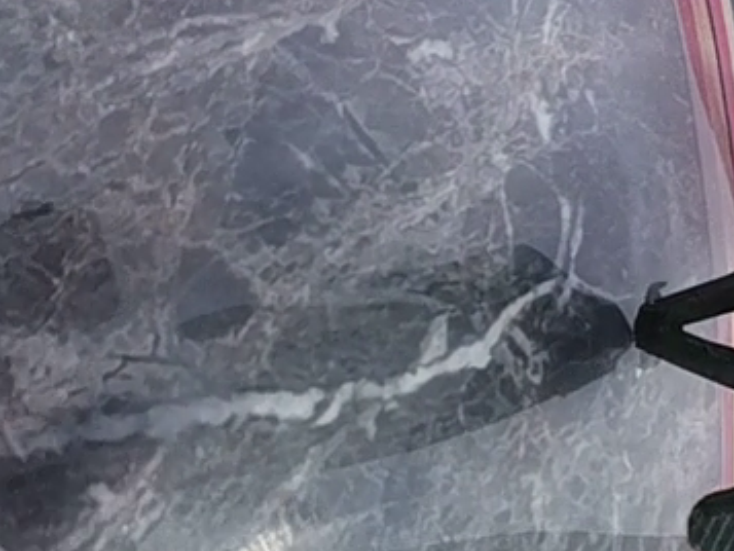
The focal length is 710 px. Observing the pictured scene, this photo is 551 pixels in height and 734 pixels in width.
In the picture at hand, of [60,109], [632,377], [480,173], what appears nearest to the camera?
[60,109]

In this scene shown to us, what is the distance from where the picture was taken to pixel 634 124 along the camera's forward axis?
0.762 feet

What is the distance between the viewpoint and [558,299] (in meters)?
0.198

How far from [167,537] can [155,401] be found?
25 mm

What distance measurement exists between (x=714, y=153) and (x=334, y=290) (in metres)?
0.228

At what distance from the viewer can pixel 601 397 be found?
216 mm

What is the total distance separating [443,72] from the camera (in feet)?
0.537

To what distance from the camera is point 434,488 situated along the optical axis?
0.162 m

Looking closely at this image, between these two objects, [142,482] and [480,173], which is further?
[480,173]

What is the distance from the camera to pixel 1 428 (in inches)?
3.79

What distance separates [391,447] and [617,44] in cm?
16.1

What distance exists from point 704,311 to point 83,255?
0.632 ft

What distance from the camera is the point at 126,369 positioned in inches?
4.39

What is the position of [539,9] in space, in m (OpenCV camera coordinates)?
(0.050, -0.078, 0.193)

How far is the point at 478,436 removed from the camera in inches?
6.79

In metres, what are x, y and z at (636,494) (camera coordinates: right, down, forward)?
(0.099, 0.080, 0.238)

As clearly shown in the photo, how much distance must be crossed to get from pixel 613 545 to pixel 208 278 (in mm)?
182

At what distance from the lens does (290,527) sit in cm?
13.4

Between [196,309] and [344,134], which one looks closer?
[196,309]

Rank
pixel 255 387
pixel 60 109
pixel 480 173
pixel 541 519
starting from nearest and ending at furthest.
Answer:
pixel 60 109, pixel 255 387, pixel 480 173, pixel 541 519

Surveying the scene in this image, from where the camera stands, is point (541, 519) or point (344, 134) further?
point (541, 519)

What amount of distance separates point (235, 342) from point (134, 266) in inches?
0.94

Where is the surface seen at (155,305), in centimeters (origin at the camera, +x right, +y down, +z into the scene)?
(-3.6, 0.5, 11.5)
